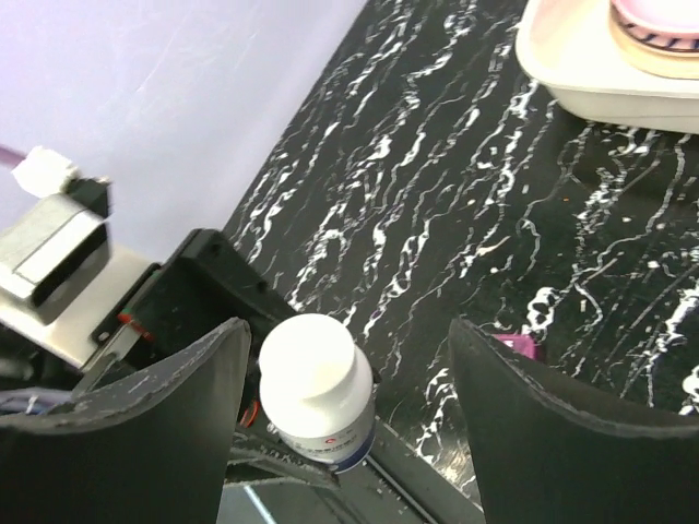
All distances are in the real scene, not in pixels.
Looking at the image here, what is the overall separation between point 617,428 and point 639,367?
341mm

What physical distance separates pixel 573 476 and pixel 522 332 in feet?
1.16

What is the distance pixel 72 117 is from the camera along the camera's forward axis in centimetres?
58.4

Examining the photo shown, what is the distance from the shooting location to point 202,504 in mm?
97

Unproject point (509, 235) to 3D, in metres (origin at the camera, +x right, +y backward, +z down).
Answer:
(0.162, -0.443, -0.033)

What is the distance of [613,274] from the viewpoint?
14.76 inches

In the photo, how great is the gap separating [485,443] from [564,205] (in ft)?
1.23

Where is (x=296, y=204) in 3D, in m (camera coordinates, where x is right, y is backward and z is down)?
(-0.088, -0.659, -0.095)

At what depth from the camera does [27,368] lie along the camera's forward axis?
224mm

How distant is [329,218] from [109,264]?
417 mm

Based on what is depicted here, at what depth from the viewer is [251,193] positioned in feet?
2.43

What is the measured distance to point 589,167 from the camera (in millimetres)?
423

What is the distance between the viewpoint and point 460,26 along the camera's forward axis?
60.1 centimetres

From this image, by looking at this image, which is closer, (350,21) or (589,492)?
(589,492)

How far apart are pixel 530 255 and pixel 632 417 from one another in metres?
0.38

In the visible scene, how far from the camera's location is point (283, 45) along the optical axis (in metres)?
0.73

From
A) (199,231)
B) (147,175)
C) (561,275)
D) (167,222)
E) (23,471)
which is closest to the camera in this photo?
(23,471)

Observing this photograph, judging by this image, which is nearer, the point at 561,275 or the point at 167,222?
the point at 561,275

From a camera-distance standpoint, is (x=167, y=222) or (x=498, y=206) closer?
(x=498, y=206)

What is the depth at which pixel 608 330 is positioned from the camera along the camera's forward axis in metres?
0.36

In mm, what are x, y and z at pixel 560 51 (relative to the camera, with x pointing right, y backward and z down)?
(219, -447, -227)

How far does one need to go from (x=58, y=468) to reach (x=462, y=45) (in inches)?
25.75

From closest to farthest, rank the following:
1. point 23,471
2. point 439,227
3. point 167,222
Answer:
point 23,471, point 439,227, point 167,222
